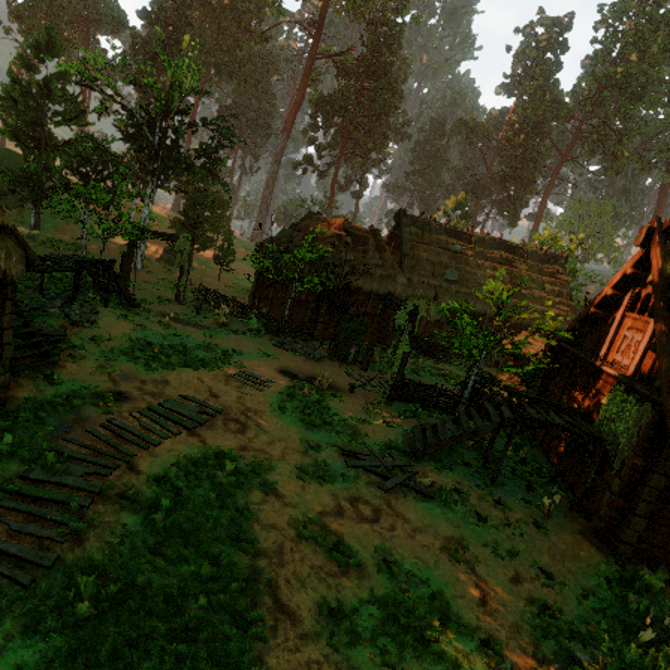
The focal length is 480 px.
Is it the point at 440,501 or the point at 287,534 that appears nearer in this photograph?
the point at 287,534

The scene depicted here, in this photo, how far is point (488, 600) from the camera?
32.1ft

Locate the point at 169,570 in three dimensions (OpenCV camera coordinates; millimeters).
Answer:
(-2670, 3803, 7313)

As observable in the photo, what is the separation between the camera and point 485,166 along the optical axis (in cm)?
7602

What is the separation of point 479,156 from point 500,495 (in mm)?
69136

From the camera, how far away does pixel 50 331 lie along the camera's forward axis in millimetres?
14636

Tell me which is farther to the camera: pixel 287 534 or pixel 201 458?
pixel 201 458

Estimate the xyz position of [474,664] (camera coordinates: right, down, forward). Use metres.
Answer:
(2.27, 5.47, 8.08)

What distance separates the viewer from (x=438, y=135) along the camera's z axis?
69364 millimetres

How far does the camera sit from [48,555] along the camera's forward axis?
663 cm

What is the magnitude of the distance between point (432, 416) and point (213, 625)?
1273 centimetres

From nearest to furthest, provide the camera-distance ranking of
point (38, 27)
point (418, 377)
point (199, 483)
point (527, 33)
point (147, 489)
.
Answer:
point (147, 489), point (199, 483), point (418, 377), point (38, 27), point (527, 33)

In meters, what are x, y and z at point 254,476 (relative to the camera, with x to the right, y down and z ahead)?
(-1.86, 3.24, 10.67)

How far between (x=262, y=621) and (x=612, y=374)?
39.6 feet

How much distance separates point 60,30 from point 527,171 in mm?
56341

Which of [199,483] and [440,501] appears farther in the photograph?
[440,501]

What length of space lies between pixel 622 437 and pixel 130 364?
1389 centimetres

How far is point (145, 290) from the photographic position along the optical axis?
83.6ft

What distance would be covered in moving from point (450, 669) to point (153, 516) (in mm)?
5496

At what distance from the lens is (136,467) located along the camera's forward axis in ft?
31.6

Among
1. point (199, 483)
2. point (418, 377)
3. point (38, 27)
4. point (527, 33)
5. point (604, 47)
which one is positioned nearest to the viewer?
point (199, 483)

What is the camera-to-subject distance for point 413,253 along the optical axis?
3121 centimetres

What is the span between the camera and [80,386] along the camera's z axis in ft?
40.8
